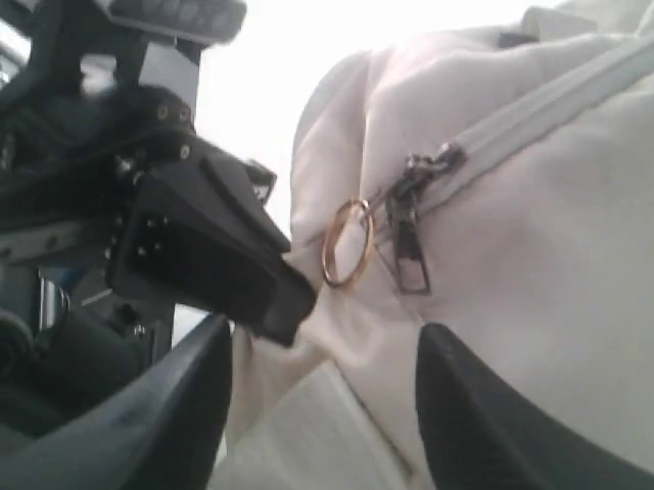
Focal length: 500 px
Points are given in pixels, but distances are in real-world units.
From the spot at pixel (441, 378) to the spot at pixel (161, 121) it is 146 mm.
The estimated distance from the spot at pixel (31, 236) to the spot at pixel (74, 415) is 287 mm.
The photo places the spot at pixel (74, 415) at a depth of 383 mm.
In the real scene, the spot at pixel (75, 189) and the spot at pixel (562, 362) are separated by 159 mm, point to point.
